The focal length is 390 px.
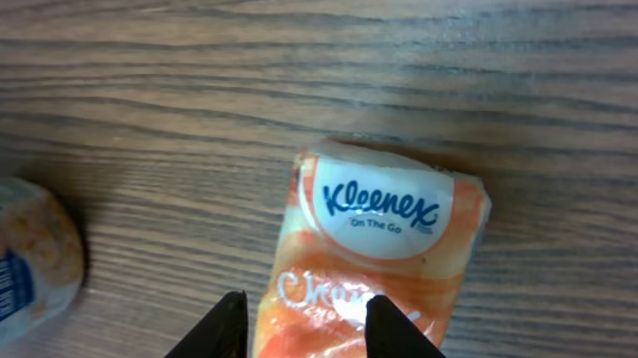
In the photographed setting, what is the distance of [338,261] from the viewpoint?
0.333 feet

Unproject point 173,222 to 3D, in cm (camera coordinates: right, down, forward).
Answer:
(-5.7, 1.7, 15.2)

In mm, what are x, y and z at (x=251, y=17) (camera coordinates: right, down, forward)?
(-23, -54, 128)

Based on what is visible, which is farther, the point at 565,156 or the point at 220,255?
the point at 220,255

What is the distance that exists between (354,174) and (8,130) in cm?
16.3

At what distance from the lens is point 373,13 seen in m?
0.118

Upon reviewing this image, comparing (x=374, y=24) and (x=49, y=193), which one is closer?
(x=374, y=24)

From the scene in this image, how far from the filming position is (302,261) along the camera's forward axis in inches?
4.12

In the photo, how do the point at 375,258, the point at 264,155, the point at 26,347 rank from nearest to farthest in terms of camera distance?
the point at 375,258 < the point at 264,155 < the point at 26,347

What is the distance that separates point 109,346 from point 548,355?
17.6cm

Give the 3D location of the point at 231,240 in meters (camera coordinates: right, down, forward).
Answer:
(-0.033, 0.023, 0.146)

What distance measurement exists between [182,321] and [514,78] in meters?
0.151

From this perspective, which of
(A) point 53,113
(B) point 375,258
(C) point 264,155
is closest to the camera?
(B) point 375,258

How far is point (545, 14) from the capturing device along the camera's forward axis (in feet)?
0.349

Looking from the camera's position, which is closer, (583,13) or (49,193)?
(583,13)

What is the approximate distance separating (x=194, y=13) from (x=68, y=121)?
73 millimetres

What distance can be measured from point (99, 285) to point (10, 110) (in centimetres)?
8.7

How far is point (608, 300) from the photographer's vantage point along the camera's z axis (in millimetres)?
115

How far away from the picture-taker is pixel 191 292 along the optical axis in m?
0.156

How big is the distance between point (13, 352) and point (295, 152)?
0.186 metres

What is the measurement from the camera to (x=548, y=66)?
10.8cm

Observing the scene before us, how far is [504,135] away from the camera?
115 mm

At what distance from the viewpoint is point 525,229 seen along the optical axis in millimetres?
118
